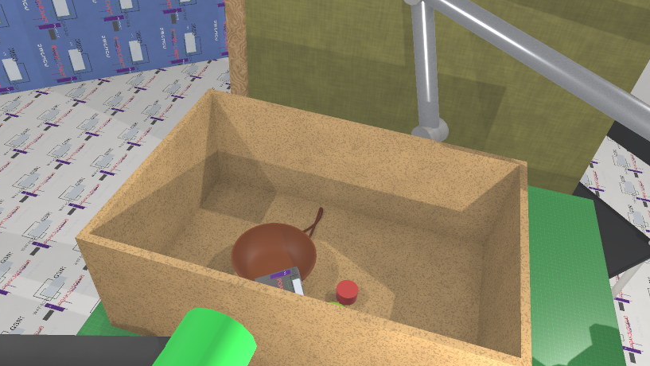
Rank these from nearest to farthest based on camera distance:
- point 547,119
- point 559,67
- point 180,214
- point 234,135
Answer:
1. point 559,67
2. point 180,214
3. point 234,135
4. point 547,119

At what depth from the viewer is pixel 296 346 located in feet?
2.246

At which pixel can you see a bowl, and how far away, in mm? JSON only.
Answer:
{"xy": [273, 251], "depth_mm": 934}

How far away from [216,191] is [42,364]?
2.411 ft

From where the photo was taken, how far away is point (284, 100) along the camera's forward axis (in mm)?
1350

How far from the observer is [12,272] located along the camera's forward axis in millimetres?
1931

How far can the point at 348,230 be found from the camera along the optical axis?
999 mm

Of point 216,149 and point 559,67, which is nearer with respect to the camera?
point 559,67

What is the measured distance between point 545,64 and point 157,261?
0.667 m

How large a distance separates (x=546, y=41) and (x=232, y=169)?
28.86 inches

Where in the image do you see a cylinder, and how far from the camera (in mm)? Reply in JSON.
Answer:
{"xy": [347, 292], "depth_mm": 862}

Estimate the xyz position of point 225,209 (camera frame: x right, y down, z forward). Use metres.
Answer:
(-0.205, 0.055, 1.017)

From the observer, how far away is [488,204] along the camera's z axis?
923 mm

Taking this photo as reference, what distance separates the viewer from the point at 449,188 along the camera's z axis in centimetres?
92.5

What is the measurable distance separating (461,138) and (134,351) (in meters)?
1.102

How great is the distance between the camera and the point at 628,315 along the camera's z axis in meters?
1.984

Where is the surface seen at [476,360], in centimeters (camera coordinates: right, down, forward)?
(18.1, 21.3, 58.6)

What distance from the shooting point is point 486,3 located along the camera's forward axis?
1.048 metres

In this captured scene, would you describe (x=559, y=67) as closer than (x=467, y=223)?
Yes
